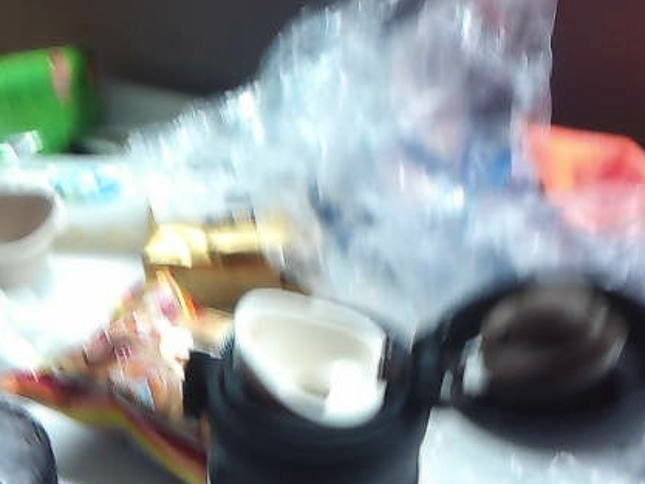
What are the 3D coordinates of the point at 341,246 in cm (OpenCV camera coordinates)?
(1.2, 0.3, 46.9)

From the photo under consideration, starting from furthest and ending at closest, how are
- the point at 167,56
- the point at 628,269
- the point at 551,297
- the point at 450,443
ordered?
the point at 167,56 > the point at 450,443 > the point at 628,269 > the point at 551,297

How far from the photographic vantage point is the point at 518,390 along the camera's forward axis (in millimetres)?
169

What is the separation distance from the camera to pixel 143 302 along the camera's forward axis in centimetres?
43.5

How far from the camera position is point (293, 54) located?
51.1 centimetres

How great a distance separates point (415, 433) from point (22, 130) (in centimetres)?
64.2

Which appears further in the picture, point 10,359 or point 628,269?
point 10,359

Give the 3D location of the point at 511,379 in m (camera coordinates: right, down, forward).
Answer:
(0.045, 0.033, 0.170)

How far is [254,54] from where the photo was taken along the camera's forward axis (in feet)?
2.42

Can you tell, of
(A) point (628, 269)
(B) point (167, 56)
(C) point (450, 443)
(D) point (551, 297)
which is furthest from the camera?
(B) point (167, 56)

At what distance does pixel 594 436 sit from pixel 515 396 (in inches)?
0.73

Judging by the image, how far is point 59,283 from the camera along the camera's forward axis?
0.56 m

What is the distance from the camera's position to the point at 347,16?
0.49 m

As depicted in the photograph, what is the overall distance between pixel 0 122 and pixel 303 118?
1.201ft

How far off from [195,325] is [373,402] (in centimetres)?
25.6

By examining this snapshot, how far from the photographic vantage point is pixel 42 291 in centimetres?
54.2

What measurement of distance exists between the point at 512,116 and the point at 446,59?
0.06 meters

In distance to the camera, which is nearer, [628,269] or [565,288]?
[565,288]

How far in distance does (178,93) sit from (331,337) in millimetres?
652

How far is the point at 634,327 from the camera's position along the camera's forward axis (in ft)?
0.58

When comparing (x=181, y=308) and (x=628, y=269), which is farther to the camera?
(x=181, y=308)

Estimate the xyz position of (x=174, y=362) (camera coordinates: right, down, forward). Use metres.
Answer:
(-0.084, 0.068, 0.392)

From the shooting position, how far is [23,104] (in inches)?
27.85
